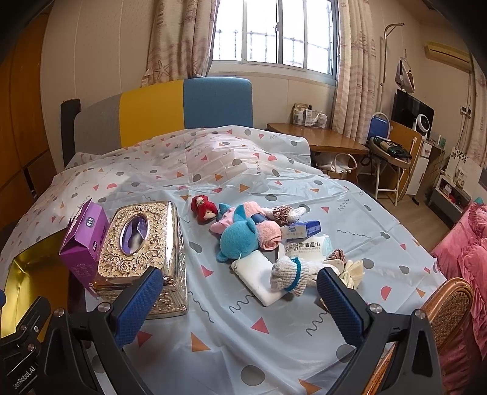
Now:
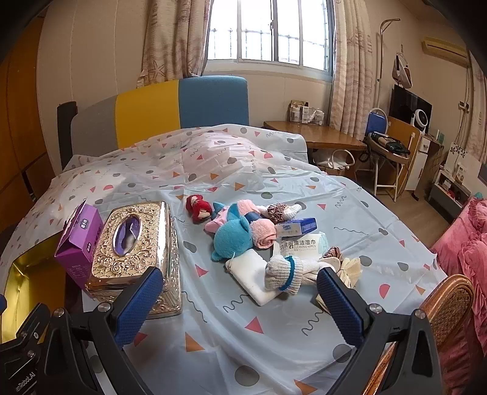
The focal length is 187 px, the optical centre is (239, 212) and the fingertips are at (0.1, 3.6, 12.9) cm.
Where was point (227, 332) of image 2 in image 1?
[233, 332]
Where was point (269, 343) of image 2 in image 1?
[274, 343]
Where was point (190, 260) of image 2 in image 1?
[195, 260]
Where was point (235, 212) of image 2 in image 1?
[241, 213]
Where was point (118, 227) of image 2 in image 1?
[125, 226]
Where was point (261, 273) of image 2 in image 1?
[267, 274]
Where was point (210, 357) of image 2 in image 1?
[216, 357]
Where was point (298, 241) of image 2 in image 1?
[303, 243]
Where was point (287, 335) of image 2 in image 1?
[292, 335]
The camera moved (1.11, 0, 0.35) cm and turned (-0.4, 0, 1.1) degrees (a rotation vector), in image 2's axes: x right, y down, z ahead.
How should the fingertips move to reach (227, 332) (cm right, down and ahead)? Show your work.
In image 1: (233, 332)
Lens distortion: too large to triangulate
Depth ~ 22.1 cm
Right of the camera ~ -1.6 cm
Down from the camera ~ 16.6 cm
From the fingertips = (right, down, depth) - fingertips = (-1.6, 16.6, 22.1) - (0.1, 3.6, 12.9) = (-1.7, 13.0, 9.2) cm
Would the fingertips close on that exact spot? no
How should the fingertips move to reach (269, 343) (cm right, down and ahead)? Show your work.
In image 1: (274, 343)
Lens distortion: too large to triangulate
Depth ~ 20.7 cm
Right of the camera ~ 4.1 cm
Down from the camera ~ 17.9 cm
From the fingertips = (right, down, depth) - fingertips = (4.1, 17.9, 20.7) - (0.1, 3.6, 12.9) = (4.0, 14.3, 7.8) cm
Would the fingertips close on that exact spot? no
